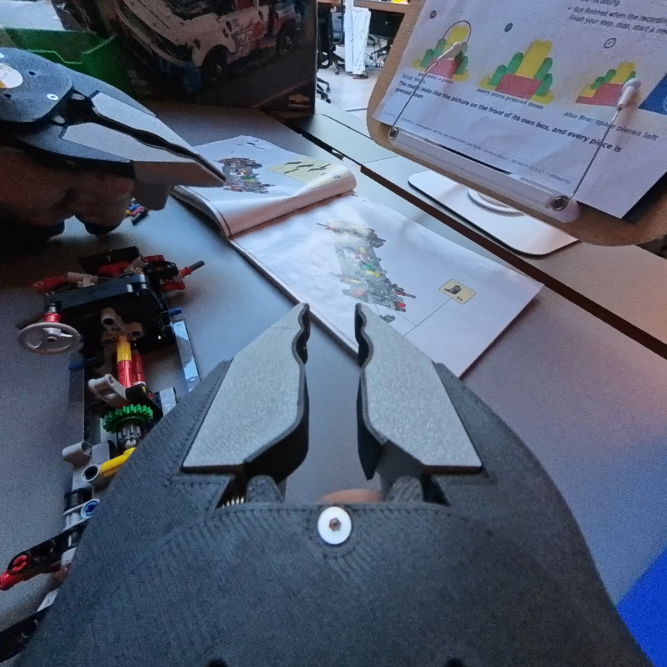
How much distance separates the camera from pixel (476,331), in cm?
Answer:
23.4 cm
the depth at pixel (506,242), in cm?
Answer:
32.4 cm
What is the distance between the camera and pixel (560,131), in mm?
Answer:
242 mm
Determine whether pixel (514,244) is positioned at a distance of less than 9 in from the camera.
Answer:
no
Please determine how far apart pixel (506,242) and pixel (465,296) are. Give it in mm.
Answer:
122 mm
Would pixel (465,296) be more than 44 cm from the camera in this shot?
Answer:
no
